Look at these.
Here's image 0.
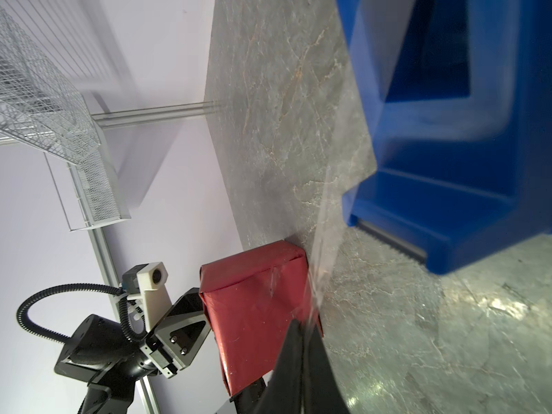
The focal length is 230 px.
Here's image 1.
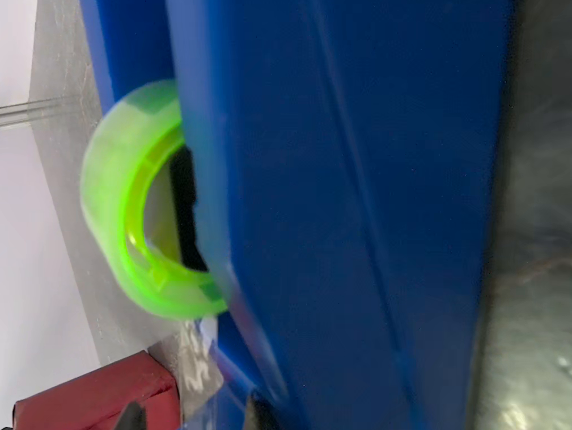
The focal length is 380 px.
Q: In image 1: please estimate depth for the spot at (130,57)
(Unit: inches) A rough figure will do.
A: Approximately 3 inches
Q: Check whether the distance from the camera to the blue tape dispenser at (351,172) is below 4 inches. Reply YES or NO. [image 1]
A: YES
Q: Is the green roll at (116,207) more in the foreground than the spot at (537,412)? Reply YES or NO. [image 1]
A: YES
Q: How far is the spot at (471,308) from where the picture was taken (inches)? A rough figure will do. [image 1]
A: Approximately 4 inches
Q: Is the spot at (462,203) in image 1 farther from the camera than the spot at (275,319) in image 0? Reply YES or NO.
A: NO
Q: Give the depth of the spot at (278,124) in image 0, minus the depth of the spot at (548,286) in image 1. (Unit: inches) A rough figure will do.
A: 8 inches
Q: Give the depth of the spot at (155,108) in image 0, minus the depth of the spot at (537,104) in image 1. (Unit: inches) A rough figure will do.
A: 27 inches
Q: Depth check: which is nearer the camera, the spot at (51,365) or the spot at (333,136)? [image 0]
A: The spot at (333,136)
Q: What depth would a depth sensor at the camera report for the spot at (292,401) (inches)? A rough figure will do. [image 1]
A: Approximately 3 inches
